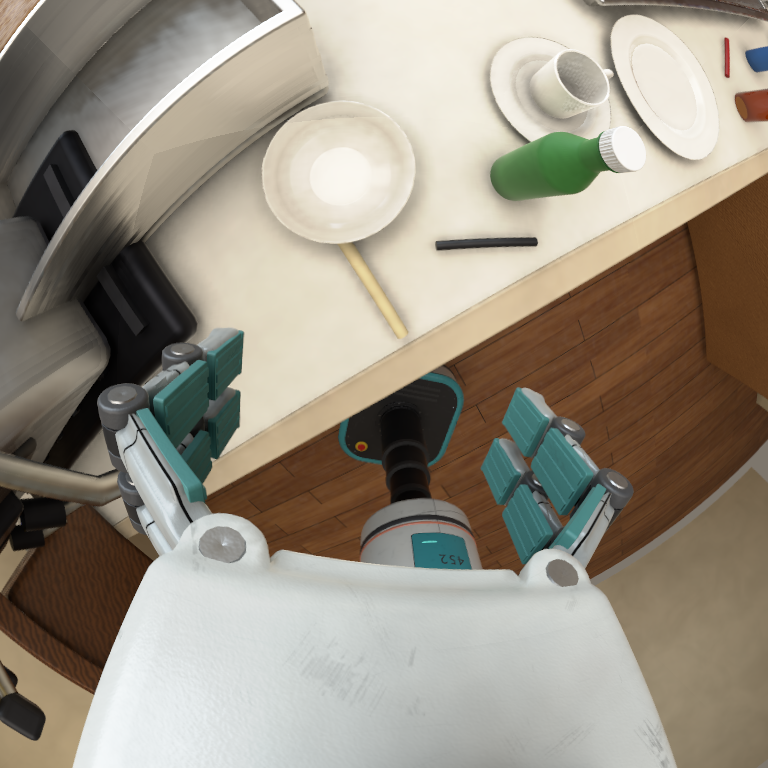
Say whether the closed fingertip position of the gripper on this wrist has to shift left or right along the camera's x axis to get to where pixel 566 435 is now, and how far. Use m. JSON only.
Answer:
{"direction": "right", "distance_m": 0.071}

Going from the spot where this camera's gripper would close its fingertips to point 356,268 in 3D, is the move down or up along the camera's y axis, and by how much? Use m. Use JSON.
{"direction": "up", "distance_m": 0.144}

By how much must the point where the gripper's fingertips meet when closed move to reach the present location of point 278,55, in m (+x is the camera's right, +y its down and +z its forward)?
(-0.080, -0.272, 0.022)

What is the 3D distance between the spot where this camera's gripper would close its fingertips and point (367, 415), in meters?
1.194

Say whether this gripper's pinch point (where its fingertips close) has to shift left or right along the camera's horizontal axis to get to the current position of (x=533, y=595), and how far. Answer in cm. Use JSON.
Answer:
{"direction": "right", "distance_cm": 3.0}

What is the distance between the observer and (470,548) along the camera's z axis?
0.679 metres

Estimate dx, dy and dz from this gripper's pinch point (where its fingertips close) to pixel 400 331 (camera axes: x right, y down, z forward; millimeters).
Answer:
(24, -74, 262)

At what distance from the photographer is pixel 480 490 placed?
1.810 meters

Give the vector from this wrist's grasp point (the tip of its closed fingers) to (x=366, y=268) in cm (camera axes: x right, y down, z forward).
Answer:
(-1.6, -14.4, 22.9)

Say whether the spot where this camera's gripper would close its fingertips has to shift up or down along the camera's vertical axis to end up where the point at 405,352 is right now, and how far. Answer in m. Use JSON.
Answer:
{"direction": "up", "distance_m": 0.051}

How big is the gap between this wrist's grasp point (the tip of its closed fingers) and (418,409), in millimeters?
1188

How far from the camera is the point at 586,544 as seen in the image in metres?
0.067

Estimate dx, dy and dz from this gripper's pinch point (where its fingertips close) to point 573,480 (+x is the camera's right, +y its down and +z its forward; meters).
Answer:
(0.066, 0.021, -0.052)

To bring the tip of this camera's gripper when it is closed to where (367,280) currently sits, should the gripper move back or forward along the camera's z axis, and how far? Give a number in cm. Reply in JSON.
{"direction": "forward", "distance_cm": 23.3}

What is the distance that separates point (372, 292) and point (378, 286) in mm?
10

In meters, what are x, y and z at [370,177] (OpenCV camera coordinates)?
(-0.015, -0.234, 0.337)

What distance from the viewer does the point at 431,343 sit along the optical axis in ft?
1.408

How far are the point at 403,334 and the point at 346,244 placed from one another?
5.05 inches

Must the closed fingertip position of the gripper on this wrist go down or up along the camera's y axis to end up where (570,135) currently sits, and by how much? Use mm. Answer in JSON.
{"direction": "up", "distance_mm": 214}

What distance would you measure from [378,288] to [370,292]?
0.011 meters
